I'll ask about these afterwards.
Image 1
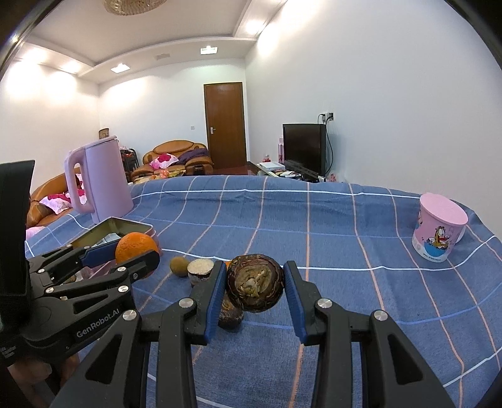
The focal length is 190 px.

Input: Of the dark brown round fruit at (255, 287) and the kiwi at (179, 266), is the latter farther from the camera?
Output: Yes
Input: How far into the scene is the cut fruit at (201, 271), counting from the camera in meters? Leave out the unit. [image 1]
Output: 0.205
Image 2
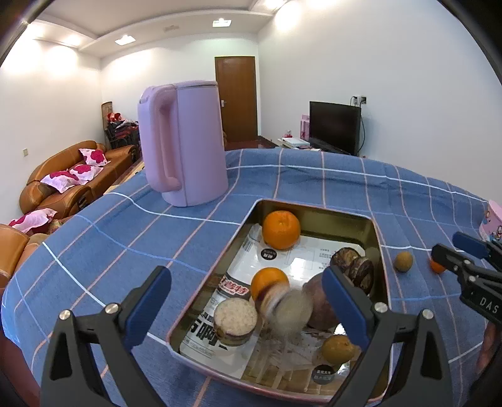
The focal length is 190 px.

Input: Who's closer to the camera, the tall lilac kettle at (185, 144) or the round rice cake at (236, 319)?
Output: round rice cake
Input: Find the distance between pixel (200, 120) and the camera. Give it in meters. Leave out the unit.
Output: 0.269
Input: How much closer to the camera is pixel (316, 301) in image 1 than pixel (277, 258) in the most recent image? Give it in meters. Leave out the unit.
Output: 0.138
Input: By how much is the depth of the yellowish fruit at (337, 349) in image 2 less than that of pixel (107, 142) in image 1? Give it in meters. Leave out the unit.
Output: 0.250
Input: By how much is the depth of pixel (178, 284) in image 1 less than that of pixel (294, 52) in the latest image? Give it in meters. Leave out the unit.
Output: 1.731
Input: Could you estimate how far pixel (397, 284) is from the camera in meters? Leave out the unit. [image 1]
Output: 0.182
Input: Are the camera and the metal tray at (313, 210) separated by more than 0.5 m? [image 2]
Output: No
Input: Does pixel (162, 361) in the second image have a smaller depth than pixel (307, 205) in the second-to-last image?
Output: Yes
